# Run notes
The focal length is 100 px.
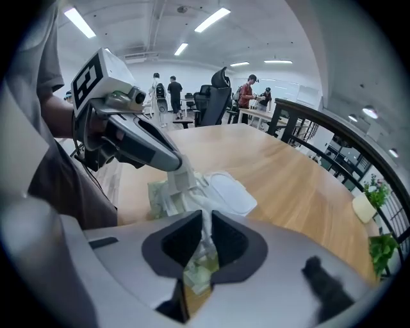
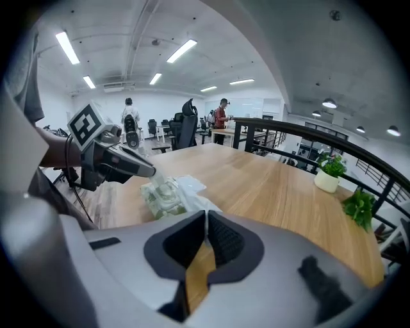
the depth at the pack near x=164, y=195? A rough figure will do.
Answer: About 196 millimeters.
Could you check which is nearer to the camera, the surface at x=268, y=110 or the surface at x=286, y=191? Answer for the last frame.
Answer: The surface at x=286, y=191.
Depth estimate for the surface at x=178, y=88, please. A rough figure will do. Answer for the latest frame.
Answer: The depth is 4854 millimeters.
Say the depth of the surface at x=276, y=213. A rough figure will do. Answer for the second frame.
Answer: About 223 millimeters.
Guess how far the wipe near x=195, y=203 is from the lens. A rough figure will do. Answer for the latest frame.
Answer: It's 139 millimeters away.
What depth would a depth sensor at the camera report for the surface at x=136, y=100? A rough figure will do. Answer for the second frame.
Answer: I'd say 3988 millimeters.
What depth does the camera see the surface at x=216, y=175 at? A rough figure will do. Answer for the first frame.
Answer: It's 182 millimeters away.
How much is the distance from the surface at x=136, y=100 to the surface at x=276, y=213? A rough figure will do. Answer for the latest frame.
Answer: My estimate is 6546 millimeters.
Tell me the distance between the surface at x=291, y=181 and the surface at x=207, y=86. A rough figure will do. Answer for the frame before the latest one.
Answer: I'd say 1766 millimeters.
